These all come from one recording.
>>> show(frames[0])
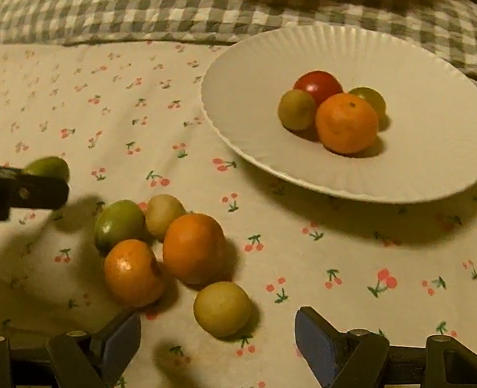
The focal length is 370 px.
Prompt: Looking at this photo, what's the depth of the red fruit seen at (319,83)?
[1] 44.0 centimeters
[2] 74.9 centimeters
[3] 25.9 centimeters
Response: [3] 25.9 centimeters

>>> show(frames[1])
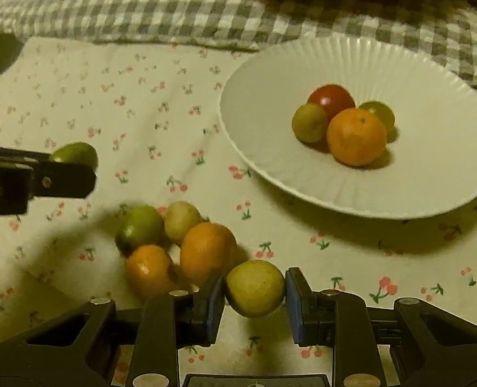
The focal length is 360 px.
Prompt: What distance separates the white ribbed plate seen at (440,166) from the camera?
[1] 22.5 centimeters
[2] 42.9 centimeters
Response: [1] 22.5 centimeters

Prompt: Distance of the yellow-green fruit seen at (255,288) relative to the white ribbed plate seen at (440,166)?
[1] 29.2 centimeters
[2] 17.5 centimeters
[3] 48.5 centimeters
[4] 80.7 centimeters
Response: [2] 17.5 centimeters

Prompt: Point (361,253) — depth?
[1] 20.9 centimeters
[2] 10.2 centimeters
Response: [1] 20.9 centimeters

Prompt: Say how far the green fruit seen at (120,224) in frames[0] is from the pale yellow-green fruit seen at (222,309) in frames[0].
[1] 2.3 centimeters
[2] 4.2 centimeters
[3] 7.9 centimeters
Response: [3] 7.9 centimeters

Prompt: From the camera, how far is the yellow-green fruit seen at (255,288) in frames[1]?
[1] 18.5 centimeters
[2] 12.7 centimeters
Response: [2] 12.7 centimeters

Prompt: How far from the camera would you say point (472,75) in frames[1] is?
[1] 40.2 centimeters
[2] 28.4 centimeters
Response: [2] 28.4 centimeters

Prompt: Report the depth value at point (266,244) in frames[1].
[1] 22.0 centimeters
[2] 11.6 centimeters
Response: [1] 22.0 centimeters

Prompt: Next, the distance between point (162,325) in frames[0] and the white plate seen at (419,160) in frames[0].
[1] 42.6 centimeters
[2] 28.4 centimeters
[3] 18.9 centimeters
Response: [3] 18.9 centimeters

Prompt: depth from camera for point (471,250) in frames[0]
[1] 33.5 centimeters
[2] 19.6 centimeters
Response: [2] 19.6 centimeters

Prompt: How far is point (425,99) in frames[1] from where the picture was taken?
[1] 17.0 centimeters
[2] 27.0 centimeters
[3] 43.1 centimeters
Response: [2] 27.0 centimeters

